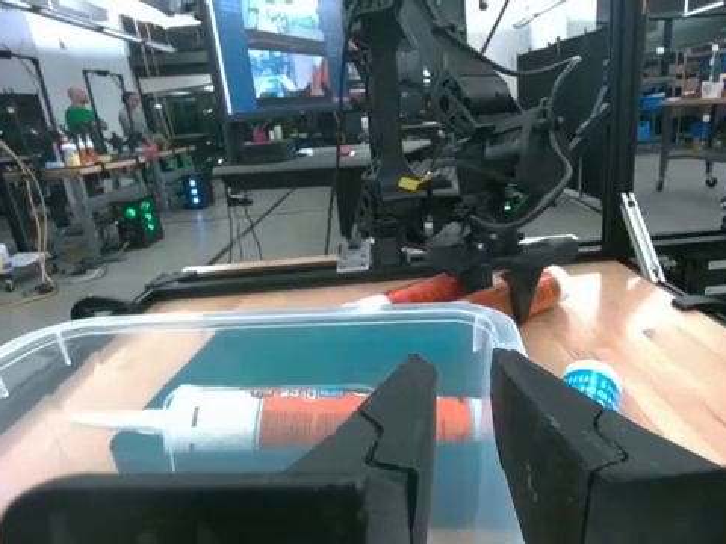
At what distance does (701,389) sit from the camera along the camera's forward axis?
416mm

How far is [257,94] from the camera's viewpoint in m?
1.293

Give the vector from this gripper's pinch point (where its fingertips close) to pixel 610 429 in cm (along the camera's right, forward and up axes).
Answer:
(1.3, -4.3, -0.2)

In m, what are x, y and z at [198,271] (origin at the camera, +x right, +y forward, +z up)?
(-0.286, 0.896, 0.001)

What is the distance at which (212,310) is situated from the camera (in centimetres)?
73.7

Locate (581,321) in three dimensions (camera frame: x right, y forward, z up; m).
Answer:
(0.269, 0.578, -0.061)

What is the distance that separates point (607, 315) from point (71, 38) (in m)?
5.488

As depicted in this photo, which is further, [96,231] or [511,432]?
[96,231]

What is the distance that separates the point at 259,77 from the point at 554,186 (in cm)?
103.7

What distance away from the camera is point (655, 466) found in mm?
54

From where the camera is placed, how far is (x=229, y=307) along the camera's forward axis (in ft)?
2.444

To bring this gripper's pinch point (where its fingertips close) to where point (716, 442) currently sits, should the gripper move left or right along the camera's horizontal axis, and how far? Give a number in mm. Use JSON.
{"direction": "right", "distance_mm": 250}

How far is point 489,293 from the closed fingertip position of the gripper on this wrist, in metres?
0.463

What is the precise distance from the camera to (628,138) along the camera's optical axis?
70.9 centimetres

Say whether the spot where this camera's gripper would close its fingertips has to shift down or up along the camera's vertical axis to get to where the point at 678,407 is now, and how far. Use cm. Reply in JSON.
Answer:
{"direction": "down", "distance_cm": 9.7}

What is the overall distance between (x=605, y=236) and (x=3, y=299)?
154.14 inches

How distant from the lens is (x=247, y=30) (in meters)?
1.234

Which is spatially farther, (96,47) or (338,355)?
(96,47)

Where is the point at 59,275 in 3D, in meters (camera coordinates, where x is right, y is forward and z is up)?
(-2.236, 3.852, -0.030)

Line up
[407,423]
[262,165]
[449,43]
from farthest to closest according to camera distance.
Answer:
[262,165]
[449,43]
[407,423]

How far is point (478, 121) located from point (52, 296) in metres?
3.697

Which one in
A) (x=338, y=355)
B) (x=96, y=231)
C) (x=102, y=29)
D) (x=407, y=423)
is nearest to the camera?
(x=407, y=423)

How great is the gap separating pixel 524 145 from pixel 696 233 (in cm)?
51.4

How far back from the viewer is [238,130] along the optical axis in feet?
4.353

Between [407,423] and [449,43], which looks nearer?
[407,423]

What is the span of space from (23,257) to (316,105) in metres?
3.294

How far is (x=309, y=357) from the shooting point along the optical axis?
0.246 meters
